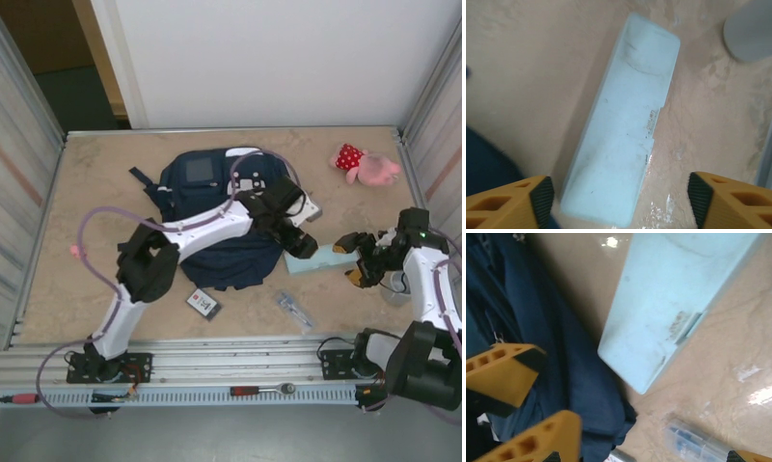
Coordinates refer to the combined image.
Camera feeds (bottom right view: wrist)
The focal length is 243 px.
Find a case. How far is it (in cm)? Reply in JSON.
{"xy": [682, 296], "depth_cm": 14.5}
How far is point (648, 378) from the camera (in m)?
0.211
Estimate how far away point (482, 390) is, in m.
0.184
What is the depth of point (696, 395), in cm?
22.0
